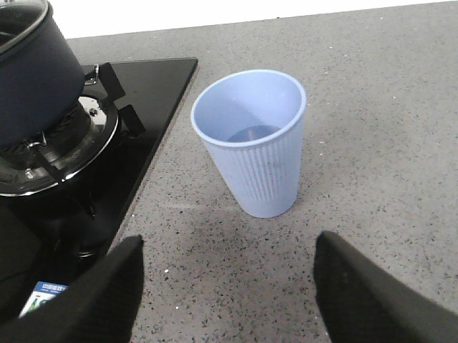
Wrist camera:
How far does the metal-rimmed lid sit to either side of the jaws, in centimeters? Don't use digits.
left: twenty-two centimetres

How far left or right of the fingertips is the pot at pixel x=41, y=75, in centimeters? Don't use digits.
left: seventeen centimetres

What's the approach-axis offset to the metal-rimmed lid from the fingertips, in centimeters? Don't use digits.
thirty-one centimetres

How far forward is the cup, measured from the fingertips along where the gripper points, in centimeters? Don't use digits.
nineteen centimetres

